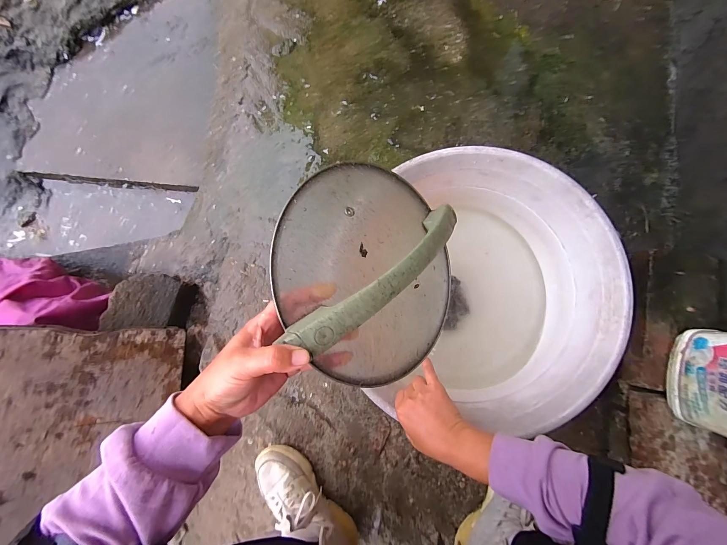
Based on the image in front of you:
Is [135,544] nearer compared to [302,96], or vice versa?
[135,544]

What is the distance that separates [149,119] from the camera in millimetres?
827

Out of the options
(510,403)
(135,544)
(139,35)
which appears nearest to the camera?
(135,544)

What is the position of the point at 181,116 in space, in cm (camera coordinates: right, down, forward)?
(-48.0, -41.2, 81.8)

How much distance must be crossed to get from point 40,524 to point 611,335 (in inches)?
25.67

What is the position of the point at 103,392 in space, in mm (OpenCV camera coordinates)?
(-472, 219, 563)

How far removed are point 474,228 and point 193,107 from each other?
0.79m

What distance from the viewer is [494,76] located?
0.67 meters

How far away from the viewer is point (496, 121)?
662 millimetres

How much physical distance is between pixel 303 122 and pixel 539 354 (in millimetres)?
672

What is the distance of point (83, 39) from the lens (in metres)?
0.87

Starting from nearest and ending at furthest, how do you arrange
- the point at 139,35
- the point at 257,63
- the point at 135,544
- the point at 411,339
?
the point at 135,544 < the point at 411,339 < the point at 257,63 < the point at 139,35

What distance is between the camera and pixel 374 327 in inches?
12.54

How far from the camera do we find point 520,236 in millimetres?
613

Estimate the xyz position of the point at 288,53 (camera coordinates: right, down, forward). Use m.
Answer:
(-0.169, -0.497, 0.703)

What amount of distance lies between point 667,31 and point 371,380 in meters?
0.94

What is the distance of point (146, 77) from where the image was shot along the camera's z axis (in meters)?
0.83

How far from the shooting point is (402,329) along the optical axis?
0.34 m

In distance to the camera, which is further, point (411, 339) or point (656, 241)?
point (656, 241)

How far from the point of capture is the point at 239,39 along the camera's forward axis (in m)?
0.72

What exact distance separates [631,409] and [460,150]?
532 millimetres

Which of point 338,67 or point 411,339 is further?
point 338,67

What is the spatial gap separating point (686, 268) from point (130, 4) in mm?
1429
